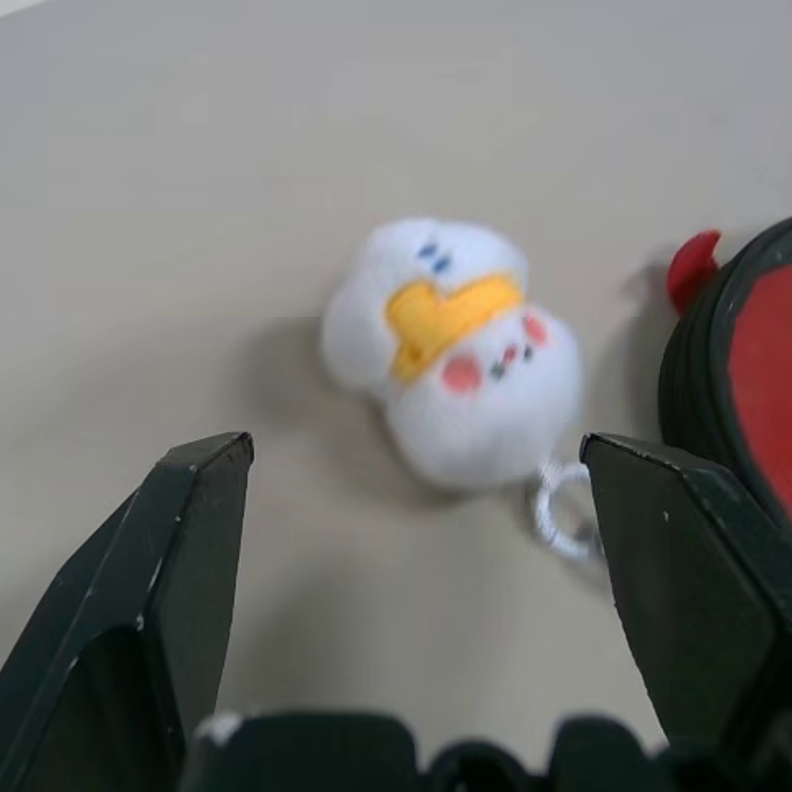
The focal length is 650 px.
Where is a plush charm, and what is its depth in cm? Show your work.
Position in the image: (434, 330)
Opposite edges: (406, 458), (560, 321)
Apparent span = √((560 - 406)² + (458 - 321)²) = 206 px
True span ≈ 4.9 cm
Depth = focal length · true span / apparent span = 650 · 4.9 / 206 = 15.5 cm
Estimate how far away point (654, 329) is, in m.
0.19
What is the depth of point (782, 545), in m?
0.07
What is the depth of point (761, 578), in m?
0.06
